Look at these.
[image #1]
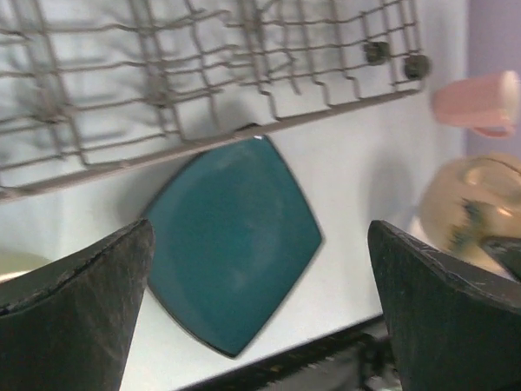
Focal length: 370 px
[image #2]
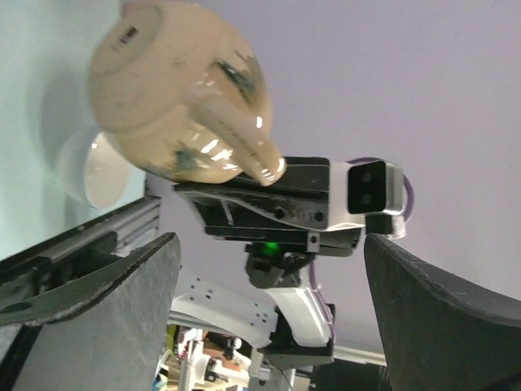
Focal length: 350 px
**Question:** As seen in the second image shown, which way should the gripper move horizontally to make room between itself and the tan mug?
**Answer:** Right.

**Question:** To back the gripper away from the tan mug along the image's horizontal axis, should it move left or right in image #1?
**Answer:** Left.

